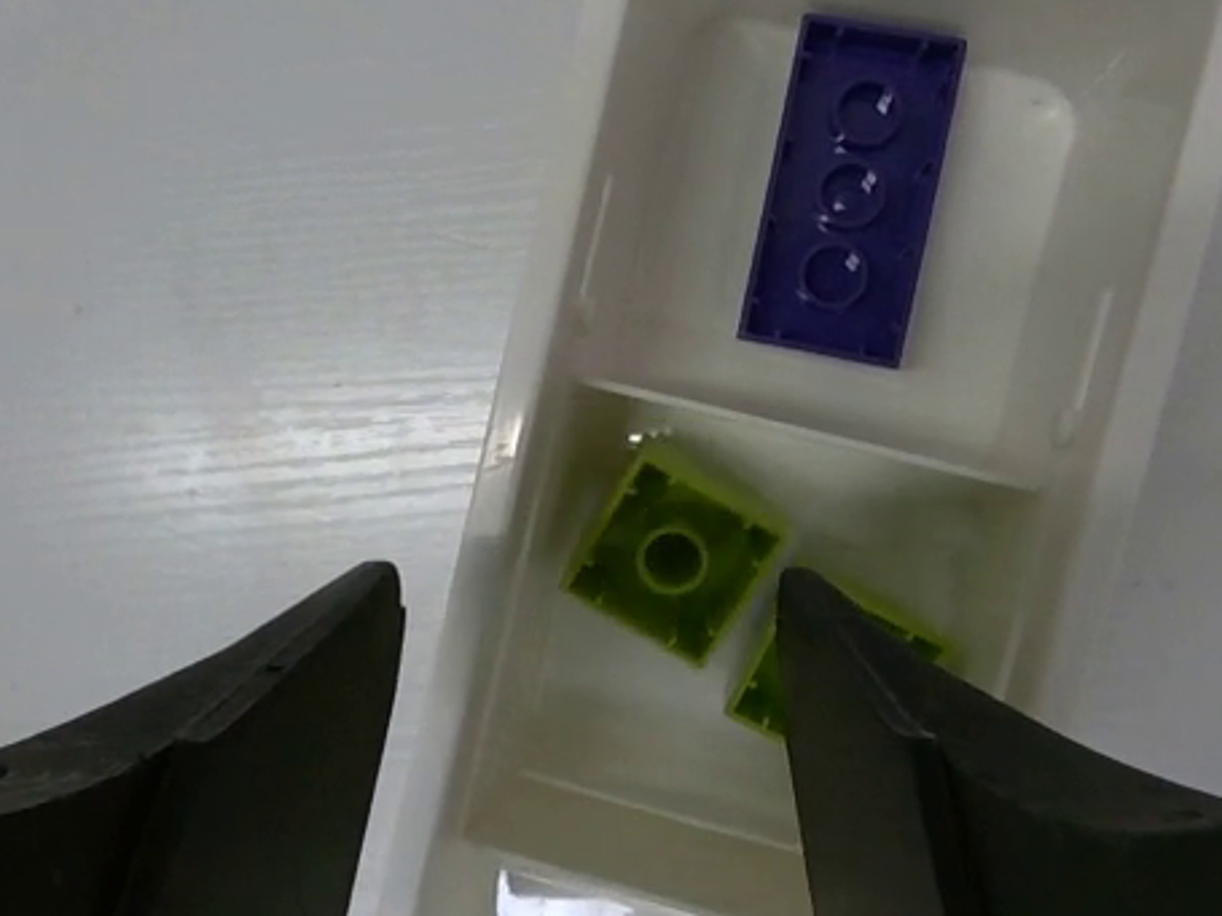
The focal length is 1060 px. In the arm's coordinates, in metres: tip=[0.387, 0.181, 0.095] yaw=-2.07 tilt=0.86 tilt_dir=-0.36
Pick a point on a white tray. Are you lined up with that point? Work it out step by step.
White tray: pixel (890, 458)
Going straight down, the gripper lands at: (637, 554)
Offset right in the picture ≈ 0.048 m
Offset up in the picture ≈ 0.018 m
Picture right, in the arm's axes = (cos(yaw), sin(yaw)) = (cos(-2.07), sin(-2.07)) = (-0.479, -0.878)
Picture up, in the arm's axes = (-sin(yaw), cos(yaw)) = (0.878, -0.479)
Move = offset right × picture right + offset up × picture up = 0.048 × (-0.479, -0.878) + 0.018 × (0.878, -0.479) = (-0.007, -0.051) m
New position = tip + move = (0.387, 0.181) + (-0.007, -0.051) = (0.380, 0.130) m
Distance to move = √((-0.007)² + (-0.051)²) = 0.051 m
Lined up (within 0.02 m)? 0.051 ≥ 0.02, so no
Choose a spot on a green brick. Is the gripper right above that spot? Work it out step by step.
Green brick: pixel (675, 557)
Going straight down, the gripper lands at: (637, 554)
Offset right in the picture ≈ 0.007 m
Offset up in the picture ≈ -0.001 m
Picture right, in the arm's axes = (cos(yaw), sin(yaw)) = (cos(-2.07), sin(-2.07)) = (-0.479, -0.878)
Picture up, in the arm's axes = (-sin(yaw), cos(yaw)) = (0.878, -0.479)
Move = offset right × picture right + offset up × picture up = 0.007 × (-0.479, -0.878) + (-0.001) × (0.878, -0.479) = (-0.004, -0.006) m
New position = tip + move = (0.387, 0.181) + (-0.004, -0.006) = (0.383, 0.175) m
Distance to move = √((-0.004)² + (-0.006)²) = 0.007 m
Lined up (within 0.02 m)? 0.007 < 0.02, so yes
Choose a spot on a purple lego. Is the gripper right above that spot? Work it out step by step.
Purple lego: pixel (874, 89)
Going straight down, the gripper lands at: (637, 554)
Offset right in the picture ≈ 0.044 m
Offset up in the picture ≈ 0.089 m
Picture right, in the arm's axes = (cos(yaw), sin(yaw)) = (cos(-2.07), sin(-2.07)) = (-0.479, -0.878)
Picture up, in the arm's axes = (-sin(yaw), cos(yaw)) = (0.878, -0.479)
Move = offset right × picture right + offset up × picture up = 0.044 × (-0.479, -0.878) + 0.089 × (0.878, -0.479) = (0.057, -0.081) m
New position = tip + move = (0.387, 0.181) + (0.057, -0.081) = (0.444, 0.100) m
Distance to move = √(0.057² + (-0.081)²) = 0.099 m
Lined up (within 0.02 m)? 0.099 ≥ 0.02, so no
